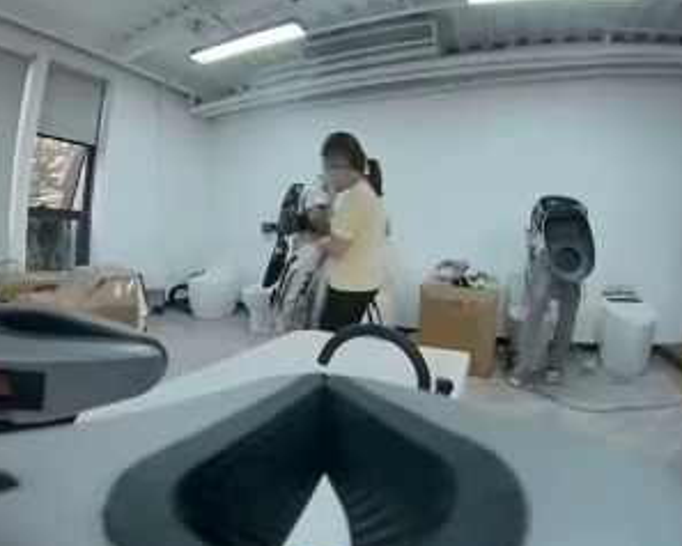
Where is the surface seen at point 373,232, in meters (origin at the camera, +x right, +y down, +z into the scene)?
(0.156, -0.193, 1.674)

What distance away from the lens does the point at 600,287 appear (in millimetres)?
2646

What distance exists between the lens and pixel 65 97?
2559 mm

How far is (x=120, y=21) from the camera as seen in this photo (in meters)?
2.298

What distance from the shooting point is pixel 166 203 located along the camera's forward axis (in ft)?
12.514

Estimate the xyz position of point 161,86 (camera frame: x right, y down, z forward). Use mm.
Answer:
(-2141, -2146, 3420)

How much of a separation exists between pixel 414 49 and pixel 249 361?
270.7 centimetres

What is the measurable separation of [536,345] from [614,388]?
2.100 feet

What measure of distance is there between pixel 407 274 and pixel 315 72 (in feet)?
7.163

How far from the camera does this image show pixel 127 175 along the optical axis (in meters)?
3.319

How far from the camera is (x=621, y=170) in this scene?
2452 millimetres

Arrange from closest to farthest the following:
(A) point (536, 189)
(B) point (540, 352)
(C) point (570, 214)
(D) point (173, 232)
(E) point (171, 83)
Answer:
1. (C) point (570, 214)
2. (B) point (540, 352)
3. (A) point (536, 189)
4. (E) point (171, 83)
5. (D) point (173, 232)

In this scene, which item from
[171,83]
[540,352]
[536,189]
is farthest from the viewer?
[171,83]

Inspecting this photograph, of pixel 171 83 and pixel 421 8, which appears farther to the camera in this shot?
pixel 171 83

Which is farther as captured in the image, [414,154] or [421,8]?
[414,154]

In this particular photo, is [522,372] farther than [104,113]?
No

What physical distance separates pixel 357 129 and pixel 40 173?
10.632 ft

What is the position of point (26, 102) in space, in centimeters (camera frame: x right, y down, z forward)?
(-282.3, -139.3, 217.7)

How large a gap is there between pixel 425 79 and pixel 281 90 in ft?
4.895

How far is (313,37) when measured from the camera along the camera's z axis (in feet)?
8.380

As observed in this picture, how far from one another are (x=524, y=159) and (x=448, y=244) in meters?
1.046

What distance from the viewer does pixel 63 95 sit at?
99.60 inches

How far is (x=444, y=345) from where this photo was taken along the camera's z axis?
253.9cm
